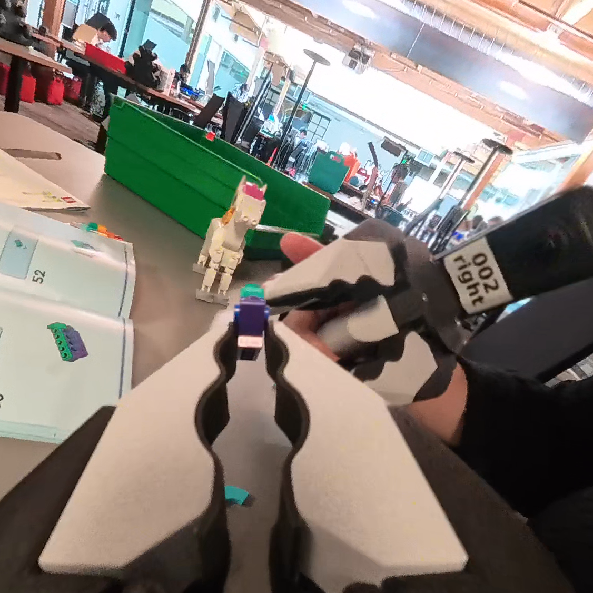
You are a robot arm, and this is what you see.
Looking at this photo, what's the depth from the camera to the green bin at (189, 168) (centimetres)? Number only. 56.5
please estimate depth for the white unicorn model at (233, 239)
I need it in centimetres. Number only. 40.0
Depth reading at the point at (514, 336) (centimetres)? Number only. 106.4
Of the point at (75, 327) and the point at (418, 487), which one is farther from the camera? point at (75, 327)
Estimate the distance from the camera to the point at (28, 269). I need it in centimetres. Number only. 27.3
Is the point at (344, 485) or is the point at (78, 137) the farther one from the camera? point at (78, 137)
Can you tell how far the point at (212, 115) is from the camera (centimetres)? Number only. 475.6
